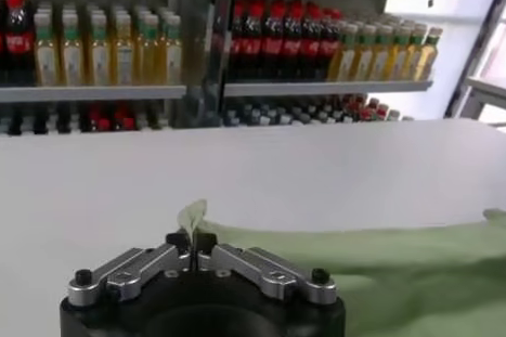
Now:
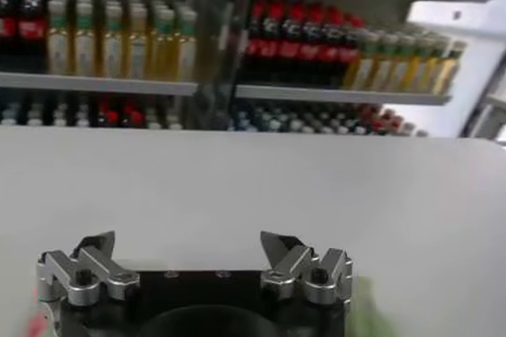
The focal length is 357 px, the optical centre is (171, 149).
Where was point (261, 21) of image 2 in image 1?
[244, 20]
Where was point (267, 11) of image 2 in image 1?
[248, 10]
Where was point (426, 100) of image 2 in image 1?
[408, 86]
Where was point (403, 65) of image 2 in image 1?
[384, 54]
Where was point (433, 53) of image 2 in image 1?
[411, 41]
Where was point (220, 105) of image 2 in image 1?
[210, 106]
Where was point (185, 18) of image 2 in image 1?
[170, 23]
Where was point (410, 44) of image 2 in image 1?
[388, 34]
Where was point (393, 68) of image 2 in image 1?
[374, 58]
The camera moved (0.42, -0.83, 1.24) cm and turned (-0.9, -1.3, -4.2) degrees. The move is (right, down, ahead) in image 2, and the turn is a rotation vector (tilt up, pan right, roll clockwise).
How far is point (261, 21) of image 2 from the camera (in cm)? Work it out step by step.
Match in image 1: (244, 20)
Lens distortion: small
Corrected for the turn = (244, 20) rotated by (0.9, 1.3, 4.2) degrees = (263, 19)
Disparity in x = 263 - 261 = 2 px, too small to triangulate
Depth ≈ 99.6 cm
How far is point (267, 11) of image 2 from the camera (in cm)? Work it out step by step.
Match in image 1: (248, 10)
Lens distortion: small
Corrected for the turn = (248, 10) rotated by (0.9, 1.3, 4.2) degrees = (267, 9)
Disparity in y = 9 - 11 = -2 px, too small to triangulate
Depth ≈ 99.6 cm
